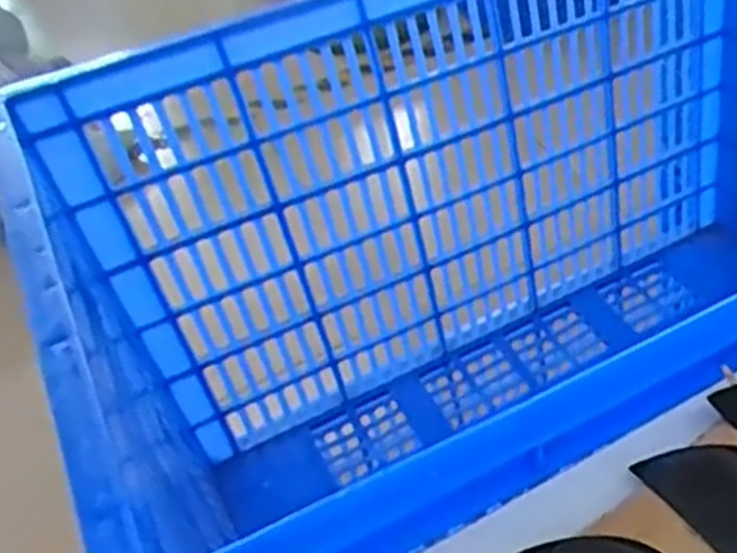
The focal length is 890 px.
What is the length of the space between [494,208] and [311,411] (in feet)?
0.896

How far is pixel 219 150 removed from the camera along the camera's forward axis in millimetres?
727

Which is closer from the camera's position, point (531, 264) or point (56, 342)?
point (56, 342)

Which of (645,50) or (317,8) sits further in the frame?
(645,50)

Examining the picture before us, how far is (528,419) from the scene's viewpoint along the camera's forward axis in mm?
348

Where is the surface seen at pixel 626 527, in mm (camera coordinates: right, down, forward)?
(95, 93, 318)

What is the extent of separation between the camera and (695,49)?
0.855 m

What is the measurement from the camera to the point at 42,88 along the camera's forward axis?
2.129ft

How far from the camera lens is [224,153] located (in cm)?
73.3

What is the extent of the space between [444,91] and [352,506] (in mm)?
520

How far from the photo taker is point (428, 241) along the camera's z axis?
85.2cm

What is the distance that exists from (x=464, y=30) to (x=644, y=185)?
0.298 metres

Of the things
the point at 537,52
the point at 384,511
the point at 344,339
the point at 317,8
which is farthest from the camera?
the point at 344,339

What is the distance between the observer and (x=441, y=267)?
0.879 meters

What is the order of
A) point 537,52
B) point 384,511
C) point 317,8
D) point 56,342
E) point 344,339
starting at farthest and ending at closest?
1. point 344,339
2. point 537,52
3. point 317,8
4. point 56,342
5. point 384,511

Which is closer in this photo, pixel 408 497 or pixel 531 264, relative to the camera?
pixel 408 497

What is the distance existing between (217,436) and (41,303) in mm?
448

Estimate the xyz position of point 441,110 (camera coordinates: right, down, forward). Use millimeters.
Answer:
(66, -148, 794)

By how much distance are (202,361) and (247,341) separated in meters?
0.042

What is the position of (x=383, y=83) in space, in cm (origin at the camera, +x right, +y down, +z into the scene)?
(1.5, -16.1, 75.6)

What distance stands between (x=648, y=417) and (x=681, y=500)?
5.3cm

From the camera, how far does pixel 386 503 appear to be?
335 mm

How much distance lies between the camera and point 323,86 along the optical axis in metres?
0.745
